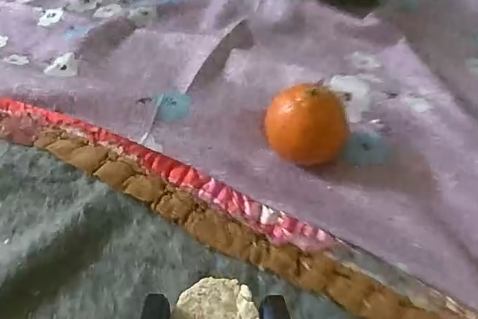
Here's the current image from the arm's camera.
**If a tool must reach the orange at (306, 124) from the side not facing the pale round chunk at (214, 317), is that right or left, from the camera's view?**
right

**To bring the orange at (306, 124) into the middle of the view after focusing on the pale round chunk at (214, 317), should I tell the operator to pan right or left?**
right

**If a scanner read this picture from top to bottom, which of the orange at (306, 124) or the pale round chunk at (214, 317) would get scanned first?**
the orange

